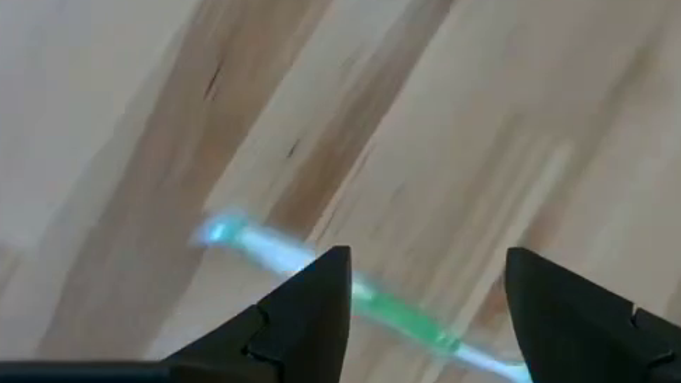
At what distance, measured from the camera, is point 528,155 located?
8.48 inches

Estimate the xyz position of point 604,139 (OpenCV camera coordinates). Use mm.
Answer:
(137, -27, 222)

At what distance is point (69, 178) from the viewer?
18.5 cm

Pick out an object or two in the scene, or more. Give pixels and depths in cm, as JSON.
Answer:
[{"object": "green toothbrush", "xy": [370, 302], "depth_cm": 20.5}]

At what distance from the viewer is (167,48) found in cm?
18.7

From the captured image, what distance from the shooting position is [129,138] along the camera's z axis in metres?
0.19

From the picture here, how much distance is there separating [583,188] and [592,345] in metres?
0.18

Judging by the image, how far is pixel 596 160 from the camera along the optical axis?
221 millimetres

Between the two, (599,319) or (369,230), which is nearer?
(599,319)

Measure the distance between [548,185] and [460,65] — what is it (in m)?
0.07

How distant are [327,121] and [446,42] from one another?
67mm

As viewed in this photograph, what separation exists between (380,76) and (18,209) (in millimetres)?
152

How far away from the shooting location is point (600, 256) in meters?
0.23

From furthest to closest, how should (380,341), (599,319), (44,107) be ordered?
1. (380,341)
2. (44,107)
3. (599,319)

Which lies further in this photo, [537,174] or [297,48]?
[537,174]

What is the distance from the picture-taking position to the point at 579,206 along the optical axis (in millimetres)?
222

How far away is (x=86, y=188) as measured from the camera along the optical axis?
0.19 meters

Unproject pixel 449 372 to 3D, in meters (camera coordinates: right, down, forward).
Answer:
(0.053, 0.088, 0.215)
